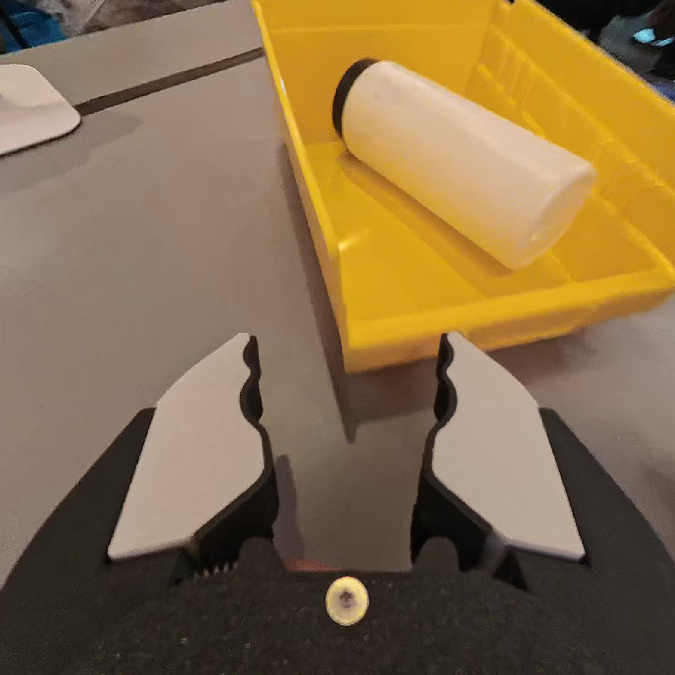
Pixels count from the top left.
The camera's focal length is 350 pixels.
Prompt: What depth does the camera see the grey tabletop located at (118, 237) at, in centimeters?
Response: Approximately 27.9 centimeters.

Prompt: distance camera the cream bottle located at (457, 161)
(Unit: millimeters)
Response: Approximately 232 millimeters.

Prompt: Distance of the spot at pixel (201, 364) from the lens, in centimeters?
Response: Approximately 10.7 centimeters.

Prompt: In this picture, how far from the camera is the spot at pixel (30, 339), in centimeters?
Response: Approximately 22.8 centimeters.

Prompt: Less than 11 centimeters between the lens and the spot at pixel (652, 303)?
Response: No.

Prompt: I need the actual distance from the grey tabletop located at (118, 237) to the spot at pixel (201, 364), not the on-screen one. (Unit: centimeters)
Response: Approximately 22.8 centimeters.

